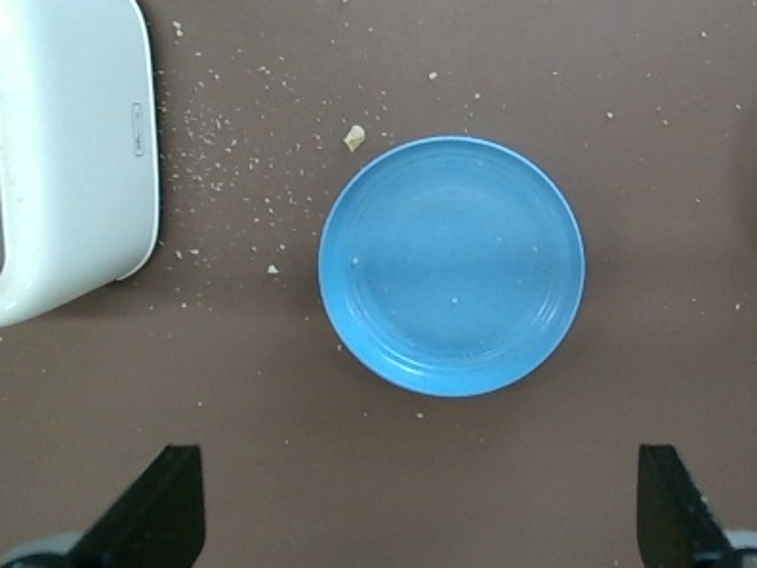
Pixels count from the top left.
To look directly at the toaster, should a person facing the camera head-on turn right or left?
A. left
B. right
B. right
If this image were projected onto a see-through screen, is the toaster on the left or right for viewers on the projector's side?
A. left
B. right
A. left
